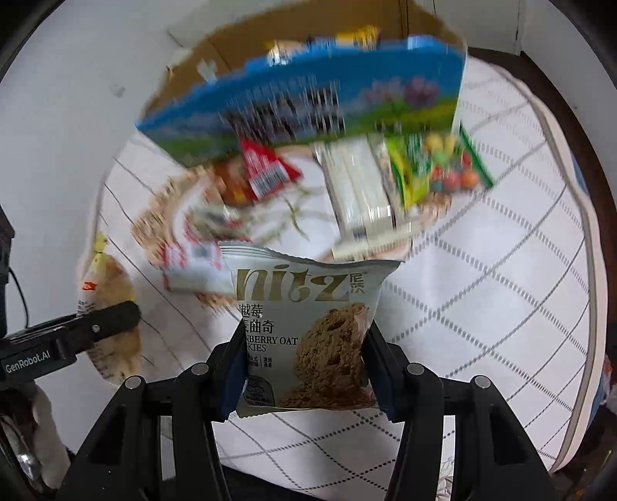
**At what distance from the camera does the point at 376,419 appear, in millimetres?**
190

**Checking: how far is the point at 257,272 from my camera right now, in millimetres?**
95

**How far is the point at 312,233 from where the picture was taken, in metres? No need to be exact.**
0.23

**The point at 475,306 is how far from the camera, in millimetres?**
168

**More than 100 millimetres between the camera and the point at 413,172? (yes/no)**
yes

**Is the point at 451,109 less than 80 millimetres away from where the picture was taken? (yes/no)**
no

